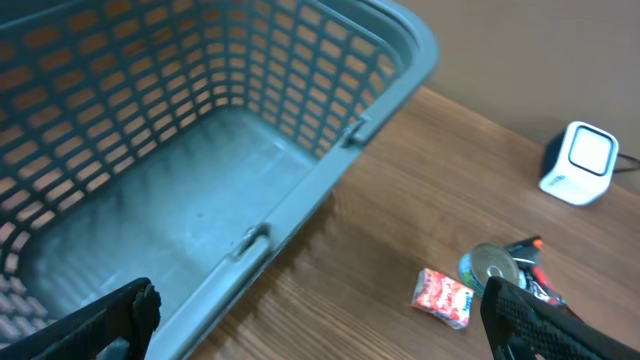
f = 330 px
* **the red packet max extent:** 7.4 cm.
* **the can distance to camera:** 46.2 cm.
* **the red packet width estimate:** 5.2 cm.
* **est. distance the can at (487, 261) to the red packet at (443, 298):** 9.7 cm.
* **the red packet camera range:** 42.0 cm.
